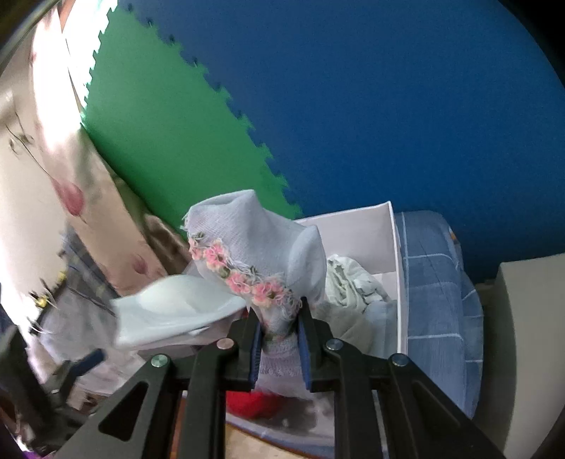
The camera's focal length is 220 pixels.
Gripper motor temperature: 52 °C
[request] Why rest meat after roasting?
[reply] Resting lets the juices settle, so less is lost when the meat is cut.
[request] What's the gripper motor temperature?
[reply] The gripper motor is at 52 °C.
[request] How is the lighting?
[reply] Bright at left, dimmer at right
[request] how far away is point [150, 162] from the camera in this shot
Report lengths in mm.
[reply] Approximately 574 mm.
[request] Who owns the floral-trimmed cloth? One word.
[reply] Unknown
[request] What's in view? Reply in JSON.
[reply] ["black gripper", "light cloth with pink floral trim", "white box", "folded fabrics", "blue denim-like fabric", "blue foam mat", "green foam mat", "floral curtain"]
